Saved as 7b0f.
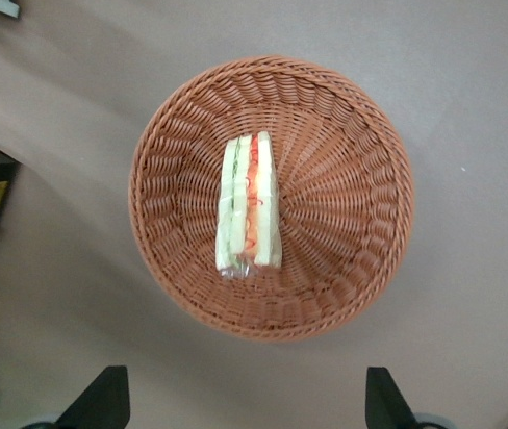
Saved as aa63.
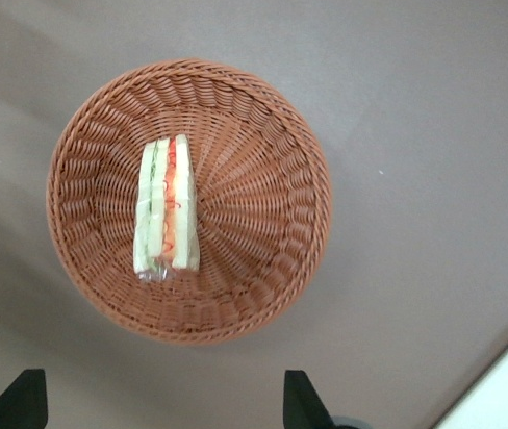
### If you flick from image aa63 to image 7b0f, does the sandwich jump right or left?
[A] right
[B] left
[A] right

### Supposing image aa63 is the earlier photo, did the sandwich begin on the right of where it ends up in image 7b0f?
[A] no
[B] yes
[A] no

